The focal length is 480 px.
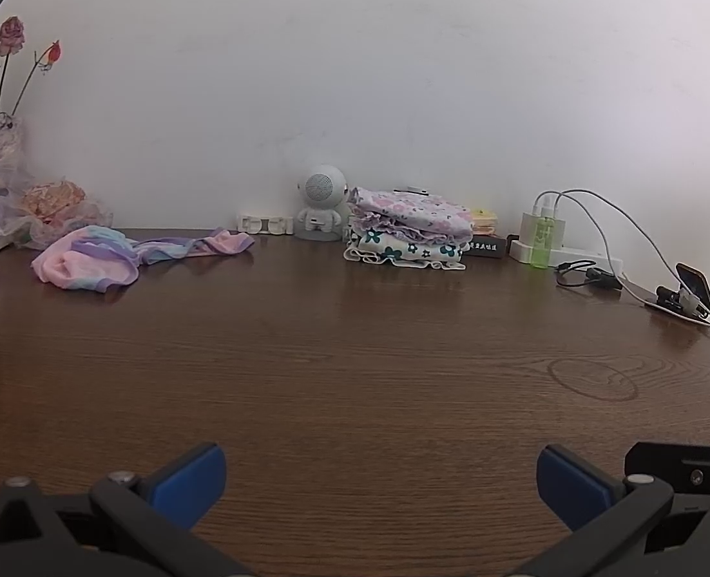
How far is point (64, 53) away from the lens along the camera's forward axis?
774 millimetres

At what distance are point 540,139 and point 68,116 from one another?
0.952 metres

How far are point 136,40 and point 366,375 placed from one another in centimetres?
84.6

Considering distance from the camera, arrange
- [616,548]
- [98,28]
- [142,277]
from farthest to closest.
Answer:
[98,28], [142,277], [616,548]

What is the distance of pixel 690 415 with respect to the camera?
0.288 metres

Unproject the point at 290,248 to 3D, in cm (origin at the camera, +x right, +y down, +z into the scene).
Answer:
(-9.8, -6.1, 72.6)

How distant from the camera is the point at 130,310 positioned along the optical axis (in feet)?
1.337

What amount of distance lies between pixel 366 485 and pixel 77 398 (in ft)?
0.600

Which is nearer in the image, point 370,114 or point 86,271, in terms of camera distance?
point 86,271

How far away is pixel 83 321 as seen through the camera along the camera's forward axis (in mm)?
371

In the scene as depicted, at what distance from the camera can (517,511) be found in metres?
0.192

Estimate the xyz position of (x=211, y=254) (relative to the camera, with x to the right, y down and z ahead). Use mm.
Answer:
(-200, -50, 648)

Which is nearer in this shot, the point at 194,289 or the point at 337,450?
the point at 337,450

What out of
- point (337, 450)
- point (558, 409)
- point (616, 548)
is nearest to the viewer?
point (616, 548)

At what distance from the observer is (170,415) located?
25.0cm

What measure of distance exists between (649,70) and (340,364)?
97.7 cm

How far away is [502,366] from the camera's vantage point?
35.5 cm

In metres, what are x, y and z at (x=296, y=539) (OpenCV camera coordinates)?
(-0.024, 0.099, 0.171)

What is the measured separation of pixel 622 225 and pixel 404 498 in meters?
0.932

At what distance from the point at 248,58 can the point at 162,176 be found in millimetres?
276

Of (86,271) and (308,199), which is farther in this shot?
(308,199)

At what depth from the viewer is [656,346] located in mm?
438

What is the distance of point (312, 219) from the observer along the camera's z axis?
2.757 ft
